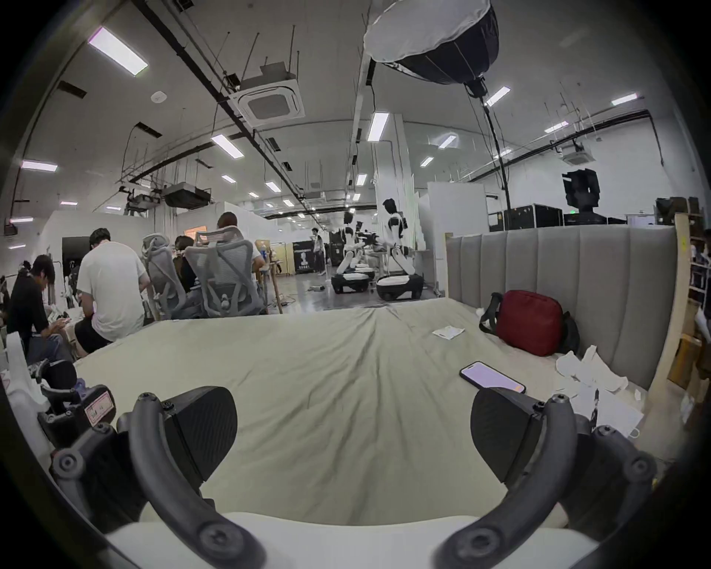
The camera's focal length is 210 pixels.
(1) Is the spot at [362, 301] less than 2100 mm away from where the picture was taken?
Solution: no
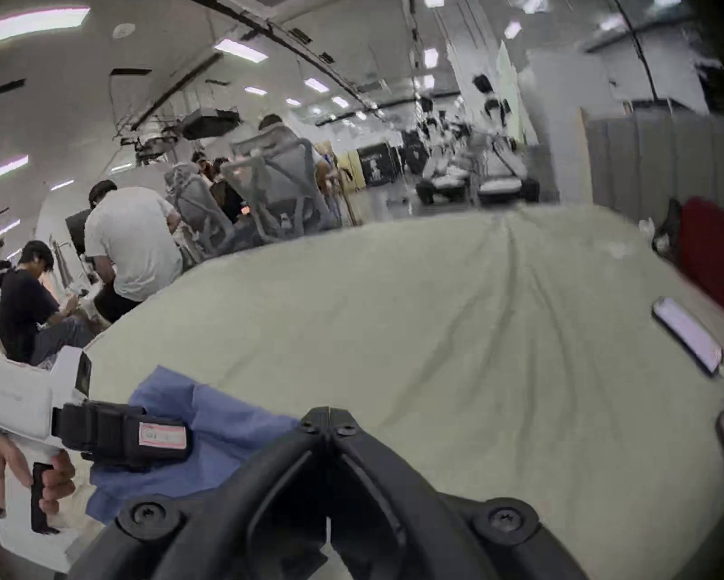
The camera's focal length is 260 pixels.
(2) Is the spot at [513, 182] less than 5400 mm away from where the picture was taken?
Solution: yes
